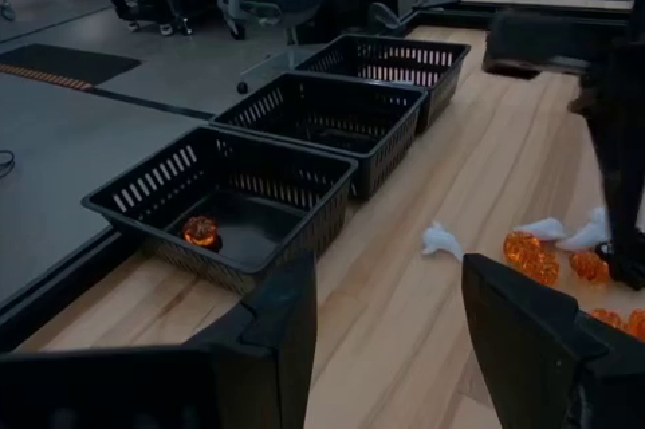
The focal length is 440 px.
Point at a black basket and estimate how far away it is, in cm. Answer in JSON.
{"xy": [263, 184], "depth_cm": 34.8}
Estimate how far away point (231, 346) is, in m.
0.060
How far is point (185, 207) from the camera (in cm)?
34.5
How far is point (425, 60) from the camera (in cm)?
46.2
